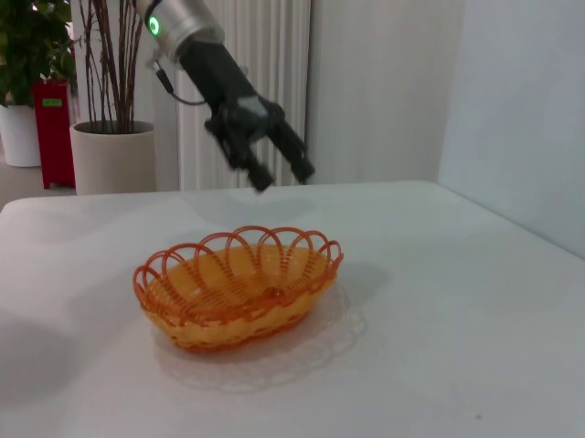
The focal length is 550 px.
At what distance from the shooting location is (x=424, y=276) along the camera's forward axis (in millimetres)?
511

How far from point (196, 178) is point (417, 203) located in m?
1.190

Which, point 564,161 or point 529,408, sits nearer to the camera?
point 529,408

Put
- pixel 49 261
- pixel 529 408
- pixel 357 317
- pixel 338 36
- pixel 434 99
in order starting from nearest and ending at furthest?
pixel 529 408, pixel 357 317, pixel 49 261, pixel 434 99, pixel 338 36

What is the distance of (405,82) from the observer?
44.11 inches

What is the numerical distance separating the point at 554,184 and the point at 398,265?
0.208m

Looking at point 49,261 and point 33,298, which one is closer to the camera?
point 33,298

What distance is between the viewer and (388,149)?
4.011 ft

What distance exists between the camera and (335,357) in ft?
1.251

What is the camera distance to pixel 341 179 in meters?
1.525

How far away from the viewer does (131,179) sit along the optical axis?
2.109 m

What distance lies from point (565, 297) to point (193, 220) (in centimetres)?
38.6

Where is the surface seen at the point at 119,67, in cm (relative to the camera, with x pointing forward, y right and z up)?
(209.8, -67.3, 57.7)

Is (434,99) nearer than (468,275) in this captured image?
No

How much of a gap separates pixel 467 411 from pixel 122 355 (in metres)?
0.225

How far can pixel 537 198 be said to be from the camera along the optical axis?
0.624m

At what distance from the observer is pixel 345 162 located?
147.6cm

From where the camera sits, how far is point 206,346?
0.374 meters

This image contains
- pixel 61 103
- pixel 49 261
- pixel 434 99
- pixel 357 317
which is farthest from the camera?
pixel 61 103

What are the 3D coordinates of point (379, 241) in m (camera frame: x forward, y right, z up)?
(0.590, 0.087, -0.023)

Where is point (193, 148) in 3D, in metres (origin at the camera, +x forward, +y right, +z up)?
(1.771, -0.336, 0.230)

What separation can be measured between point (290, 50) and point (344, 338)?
4.420 ft

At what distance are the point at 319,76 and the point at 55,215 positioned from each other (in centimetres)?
111.8
